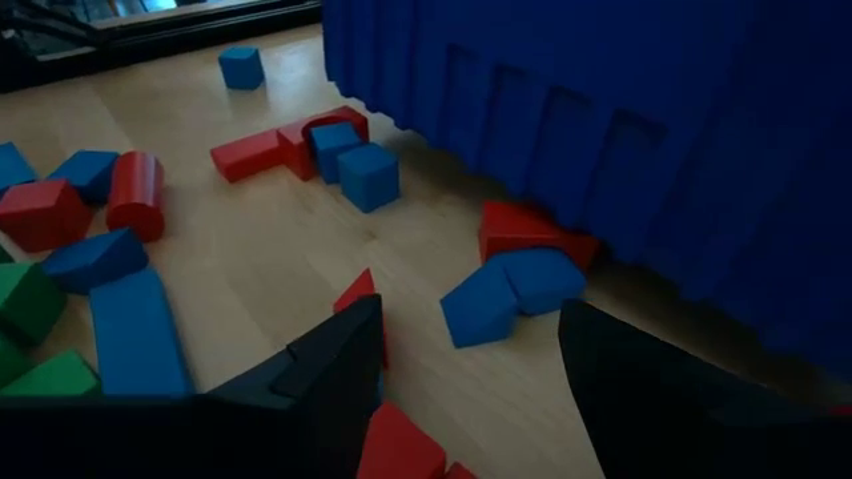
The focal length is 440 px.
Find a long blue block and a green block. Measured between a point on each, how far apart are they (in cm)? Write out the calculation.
Long blue block: at (89, 264), depth ~ 21.7 cm
Green block: at (33, 300), depth ~ 20.4 cm
Gap across the image ~ 2.3 cm
Depth gap = 21.7 - 20.4 = 1.3 cm
Straight-line distance = sqrt(gap across the image**2 + depth gap**2) = sqrt(2.3**2 + 1.3**2) = 2.6 cm
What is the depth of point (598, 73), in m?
0.170
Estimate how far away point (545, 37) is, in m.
0.180
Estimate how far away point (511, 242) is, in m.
0.232
